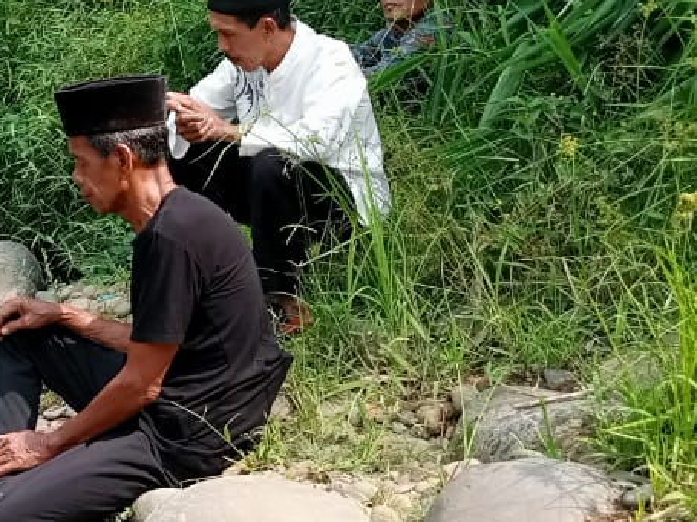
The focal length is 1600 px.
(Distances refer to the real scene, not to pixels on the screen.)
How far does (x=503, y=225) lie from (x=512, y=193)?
25 cm

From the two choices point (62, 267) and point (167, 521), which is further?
point (62, 267)

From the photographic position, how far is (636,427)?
3743mm

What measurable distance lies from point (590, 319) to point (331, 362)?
757 millimetres

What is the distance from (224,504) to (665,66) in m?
2.16

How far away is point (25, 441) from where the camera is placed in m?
4.07

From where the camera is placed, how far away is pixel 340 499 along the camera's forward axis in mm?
3854

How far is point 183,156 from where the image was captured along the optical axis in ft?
17.6

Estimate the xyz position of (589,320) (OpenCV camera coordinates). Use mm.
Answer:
(670, 169, 4680)

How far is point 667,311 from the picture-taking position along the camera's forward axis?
13.6ft

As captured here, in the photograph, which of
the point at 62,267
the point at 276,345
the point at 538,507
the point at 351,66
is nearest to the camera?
the point at 538,507

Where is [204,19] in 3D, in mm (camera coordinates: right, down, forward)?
(-629, -1061, 7026)

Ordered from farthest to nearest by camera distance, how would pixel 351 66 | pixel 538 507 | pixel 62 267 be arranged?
pixel 62 267, pixel 351 66, pixel 538 507

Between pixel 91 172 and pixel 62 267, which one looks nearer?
pixel 91 172

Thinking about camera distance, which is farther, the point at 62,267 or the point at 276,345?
the point at 62,267

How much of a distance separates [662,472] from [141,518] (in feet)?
4.08

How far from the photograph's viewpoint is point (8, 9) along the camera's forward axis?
8090mm

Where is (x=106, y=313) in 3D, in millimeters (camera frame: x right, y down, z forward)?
(-925, 200, 6105)

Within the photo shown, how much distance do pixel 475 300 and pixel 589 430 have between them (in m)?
0.95

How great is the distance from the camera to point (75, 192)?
24.4 ft

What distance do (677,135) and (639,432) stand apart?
1038mm

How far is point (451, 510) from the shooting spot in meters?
3.63

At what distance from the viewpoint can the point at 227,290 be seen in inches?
158
